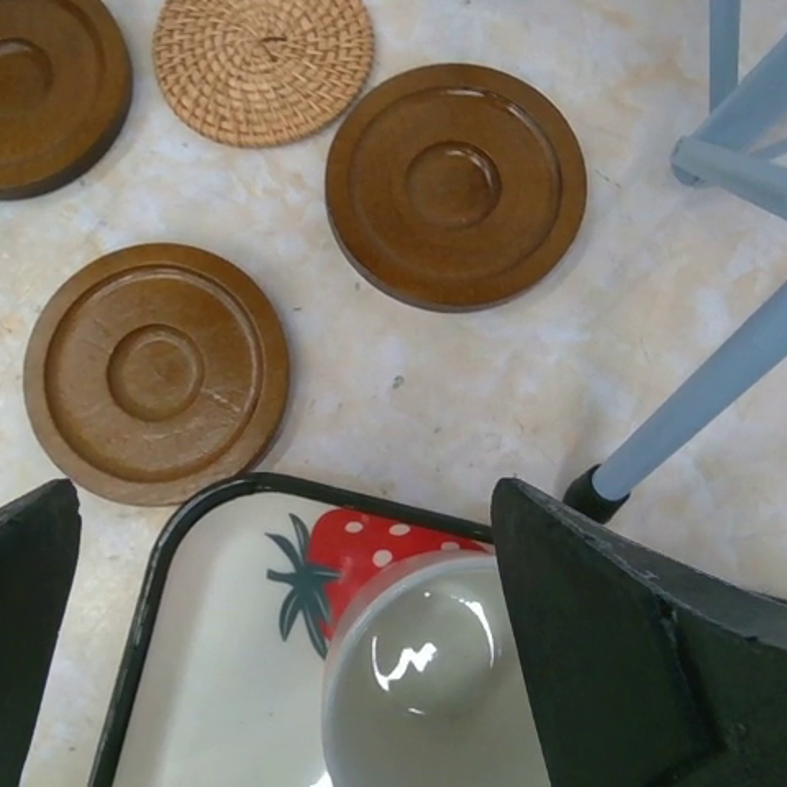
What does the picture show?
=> A gripper's dark jaws are over a white bowl or cup on a strawberry-patterned tray, with round brown wooden coasters, a woven mat and blue-grey legs on a pale mottled surface.
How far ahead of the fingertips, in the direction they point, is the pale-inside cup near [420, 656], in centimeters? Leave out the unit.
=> 2.0
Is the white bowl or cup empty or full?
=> It looks empty.
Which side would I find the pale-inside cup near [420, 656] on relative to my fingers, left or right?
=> right
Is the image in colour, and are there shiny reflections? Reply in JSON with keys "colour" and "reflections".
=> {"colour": true, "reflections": true}
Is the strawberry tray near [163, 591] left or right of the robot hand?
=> left
